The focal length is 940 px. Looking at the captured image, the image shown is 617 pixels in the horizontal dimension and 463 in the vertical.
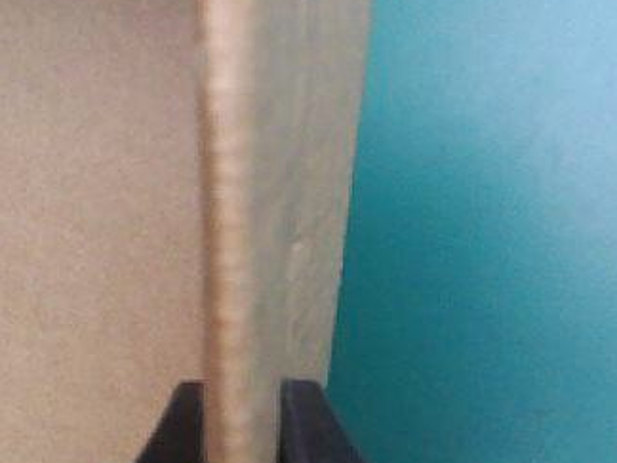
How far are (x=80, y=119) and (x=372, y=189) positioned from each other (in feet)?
0.433

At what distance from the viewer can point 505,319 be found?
28.3 centimetres

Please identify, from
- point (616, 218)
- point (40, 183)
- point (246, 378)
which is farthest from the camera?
point (616, 218)

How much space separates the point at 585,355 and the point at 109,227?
15.4cm

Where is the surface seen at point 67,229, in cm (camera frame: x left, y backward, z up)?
(4.8, -18.5, 0.0)

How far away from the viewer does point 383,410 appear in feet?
0.957

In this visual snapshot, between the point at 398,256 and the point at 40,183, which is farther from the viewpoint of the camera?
the point at 398,256

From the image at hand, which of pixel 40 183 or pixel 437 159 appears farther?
pixel 437 159

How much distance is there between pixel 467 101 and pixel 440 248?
0.147ft

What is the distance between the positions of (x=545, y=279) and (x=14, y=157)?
0.162 meters

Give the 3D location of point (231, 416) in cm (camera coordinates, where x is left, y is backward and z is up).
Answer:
(0.7, -9.0, -1.8)

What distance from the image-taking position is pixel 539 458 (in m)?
0.279

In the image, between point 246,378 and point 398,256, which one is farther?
point 398,256

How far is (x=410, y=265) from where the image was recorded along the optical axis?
0.954 feet

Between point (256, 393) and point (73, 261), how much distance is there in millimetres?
104

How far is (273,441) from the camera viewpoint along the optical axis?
0.329ft

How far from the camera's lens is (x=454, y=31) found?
289mm

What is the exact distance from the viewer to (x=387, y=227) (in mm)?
293

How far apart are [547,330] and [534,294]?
11 mm

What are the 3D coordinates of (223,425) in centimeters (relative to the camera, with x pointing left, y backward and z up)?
(0.8, -9.1, -1.9)

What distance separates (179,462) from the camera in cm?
9.6

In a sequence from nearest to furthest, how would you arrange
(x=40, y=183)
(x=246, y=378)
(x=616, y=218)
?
1. (x=246, y=378)
2. (x=40, y=183)
3. (x=616, y=218)

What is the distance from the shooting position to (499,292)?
0.283m
